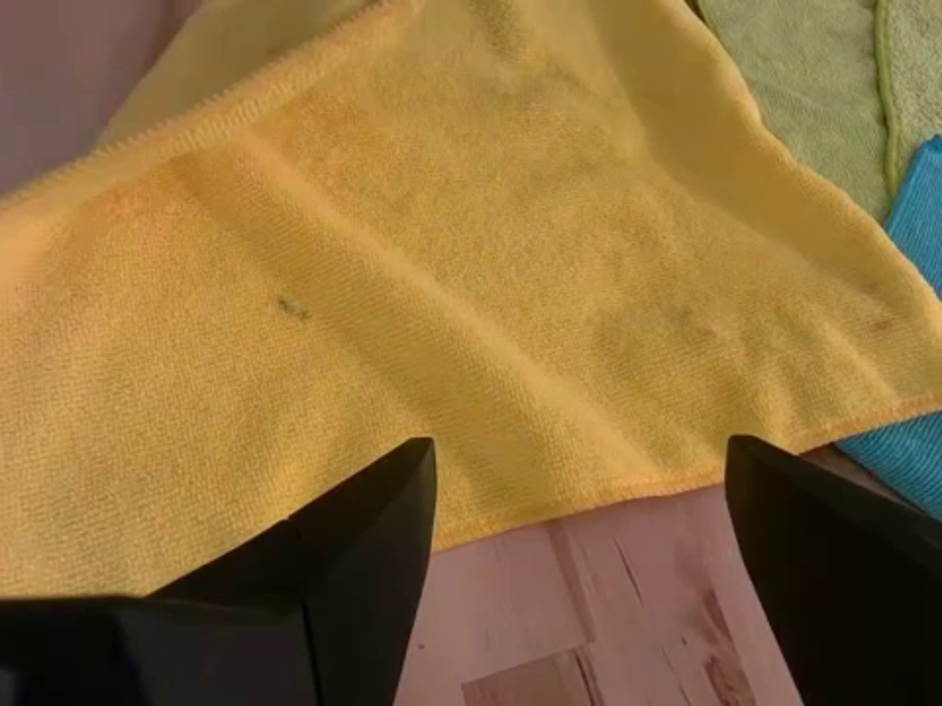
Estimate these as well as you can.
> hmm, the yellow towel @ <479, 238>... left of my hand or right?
left
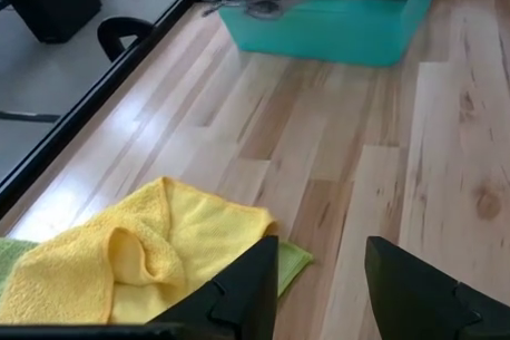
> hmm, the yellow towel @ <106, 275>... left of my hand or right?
left
